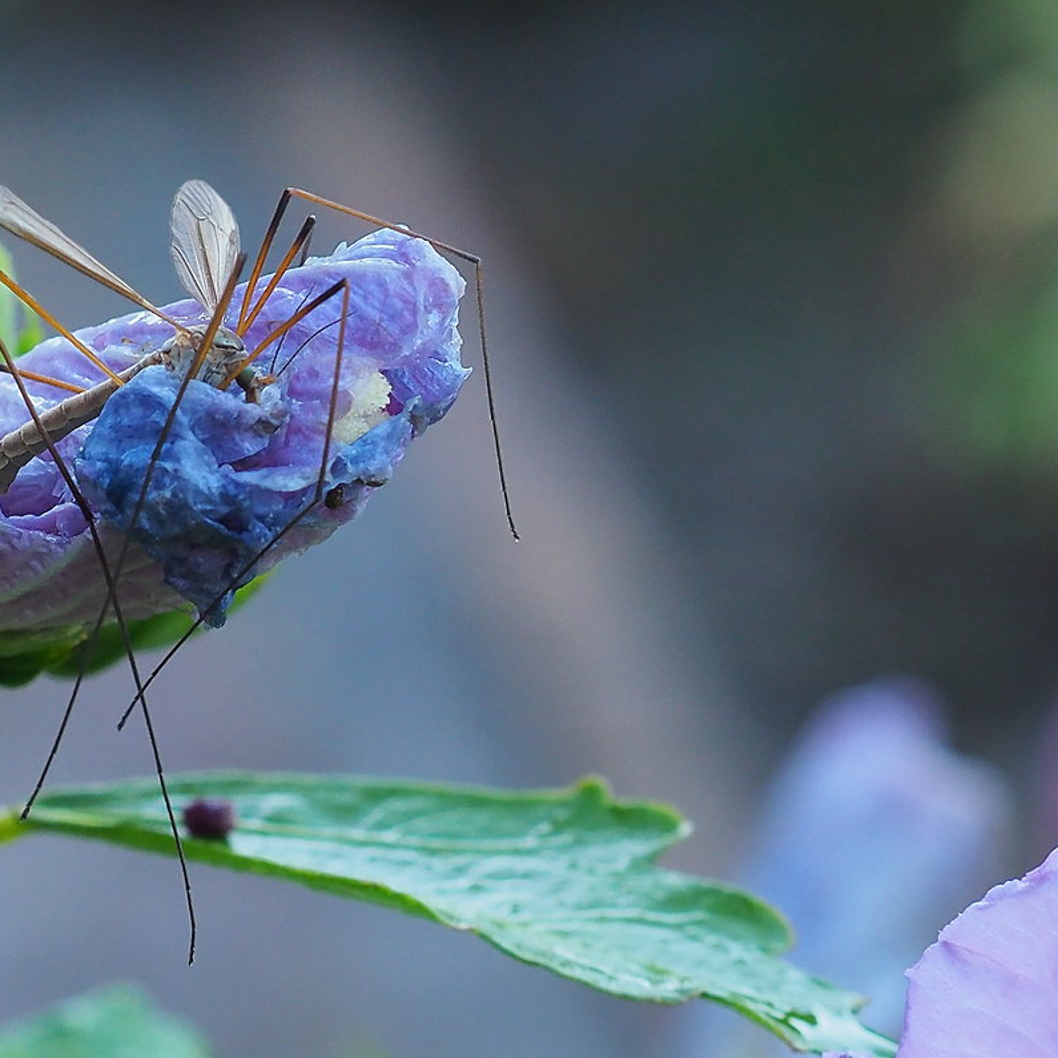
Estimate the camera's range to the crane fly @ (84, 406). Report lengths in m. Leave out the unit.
0.151
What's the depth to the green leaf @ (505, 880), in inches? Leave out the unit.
6.6
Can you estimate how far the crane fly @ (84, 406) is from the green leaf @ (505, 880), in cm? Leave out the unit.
4.1
